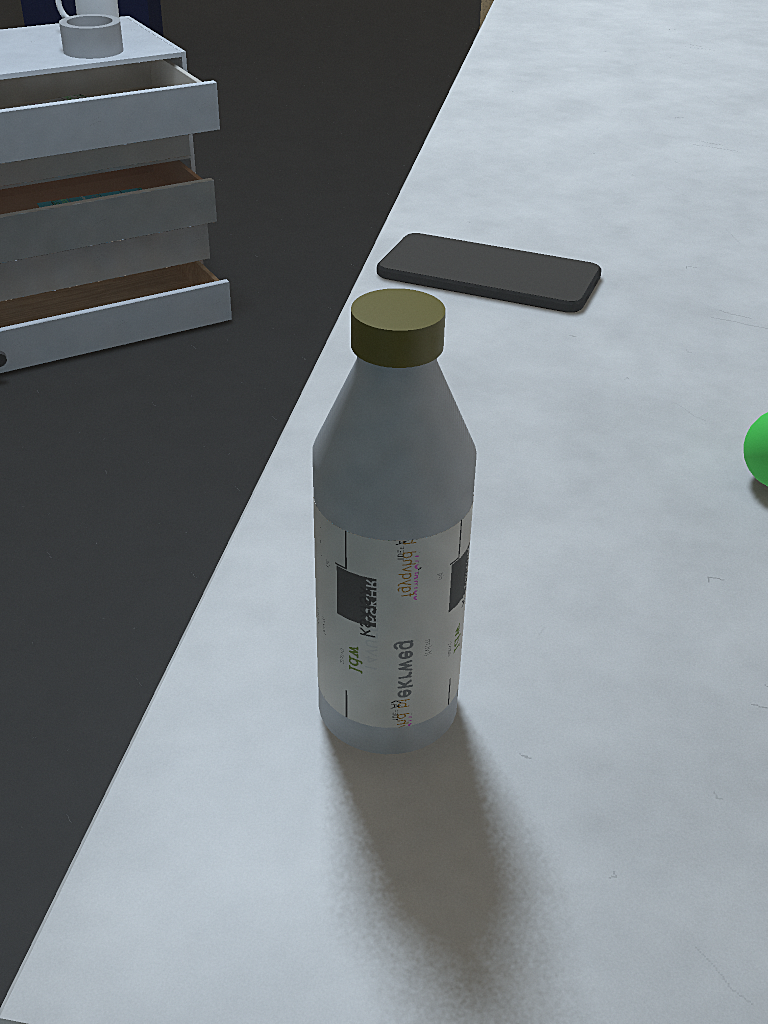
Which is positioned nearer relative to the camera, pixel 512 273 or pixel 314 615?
pixel 314 615

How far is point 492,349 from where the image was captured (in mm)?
707

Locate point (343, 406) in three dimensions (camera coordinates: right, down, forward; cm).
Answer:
(-1.3, -3.5, 36.9)

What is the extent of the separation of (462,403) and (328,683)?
265mm

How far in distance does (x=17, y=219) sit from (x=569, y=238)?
124.4 centimetres

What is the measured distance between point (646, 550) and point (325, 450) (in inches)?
8.93

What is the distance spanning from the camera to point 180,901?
1.257 ft

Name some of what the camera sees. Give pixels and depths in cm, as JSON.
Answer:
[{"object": "bottle", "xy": [392, 532], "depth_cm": 37.3}]

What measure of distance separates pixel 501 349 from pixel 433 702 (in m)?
0.33

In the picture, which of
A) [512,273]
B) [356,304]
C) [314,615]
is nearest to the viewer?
[356,304]

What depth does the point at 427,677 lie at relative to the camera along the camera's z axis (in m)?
0.42

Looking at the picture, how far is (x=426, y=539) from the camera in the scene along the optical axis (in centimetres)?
37.8

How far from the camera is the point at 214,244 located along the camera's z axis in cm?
237.9

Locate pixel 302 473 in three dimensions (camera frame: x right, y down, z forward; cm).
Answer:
(-4.3, -2.0, 59.2)

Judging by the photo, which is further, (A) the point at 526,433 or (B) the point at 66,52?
(B) the point at 66,52

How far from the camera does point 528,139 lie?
3.403 feet

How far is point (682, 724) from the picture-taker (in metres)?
0.45

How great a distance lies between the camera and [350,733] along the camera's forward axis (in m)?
0.44
